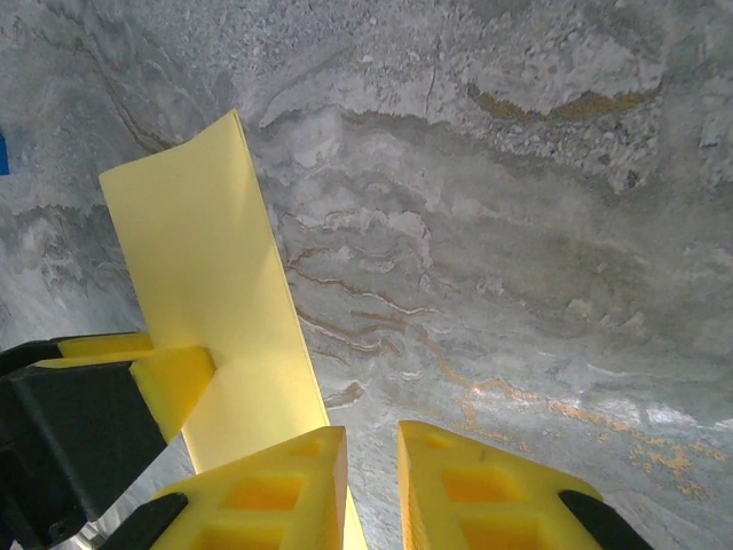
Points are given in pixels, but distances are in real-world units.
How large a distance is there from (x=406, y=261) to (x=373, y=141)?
3.6cm

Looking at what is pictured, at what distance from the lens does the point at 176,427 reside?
178 millimetres

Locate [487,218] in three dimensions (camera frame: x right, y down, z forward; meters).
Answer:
(0.030, -0.015, 0.114)

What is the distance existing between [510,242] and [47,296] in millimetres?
424

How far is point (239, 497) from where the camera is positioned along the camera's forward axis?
0.229 ft

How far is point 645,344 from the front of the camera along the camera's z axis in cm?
9.8

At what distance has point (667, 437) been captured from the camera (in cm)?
10.0

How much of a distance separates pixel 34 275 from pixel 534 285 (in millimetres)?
446

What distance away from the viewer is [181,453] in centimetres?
28.5

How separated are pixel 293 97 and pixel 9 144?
328 mm

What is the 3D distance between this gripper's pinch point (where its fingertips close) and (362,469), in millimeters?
88

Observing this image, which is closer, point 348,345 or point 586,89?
point 586,89

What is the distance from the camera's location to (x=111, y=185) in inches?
9.71

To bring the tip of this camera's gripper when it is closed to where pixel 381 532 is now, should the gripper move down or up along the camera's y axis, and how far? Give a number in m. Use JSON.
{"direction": "down", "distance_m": 0.065}

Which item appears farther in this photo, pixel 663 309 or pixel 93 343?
pixel 93 343

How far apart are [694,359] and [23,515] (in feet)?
0.685

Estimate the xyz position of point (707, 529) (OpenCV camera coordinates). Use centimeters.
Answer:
(7.6, 5.7, 9.9)

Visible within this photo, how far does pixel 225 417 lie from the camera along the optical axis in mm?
230

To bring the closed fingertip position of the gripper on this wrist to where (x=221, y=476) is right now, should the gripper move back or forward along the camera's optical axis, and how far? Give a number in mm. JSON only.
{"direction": "back", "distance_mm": 24}

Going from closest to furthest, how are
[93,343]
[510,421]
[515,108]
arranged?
[515,108]
[510,421]
[93,343]

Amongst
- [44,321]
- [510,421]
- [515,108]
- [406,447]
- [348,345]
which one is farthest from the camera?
[44,321]

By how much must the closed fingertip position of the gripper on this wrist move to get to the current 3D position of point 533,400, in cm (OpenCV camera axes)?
(4.3, -0.2, 2.5)

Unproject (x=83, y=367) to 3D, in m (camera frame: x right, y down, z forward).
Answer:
(-0.104, 0.034, 0.162)

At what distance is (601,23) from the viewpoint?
88 mm

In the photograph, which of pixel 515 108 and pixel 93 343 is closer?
pixel 515 108

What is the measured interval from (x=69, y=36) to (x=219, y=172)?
140 mm

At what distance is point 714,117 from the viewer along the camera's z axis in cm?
8.1
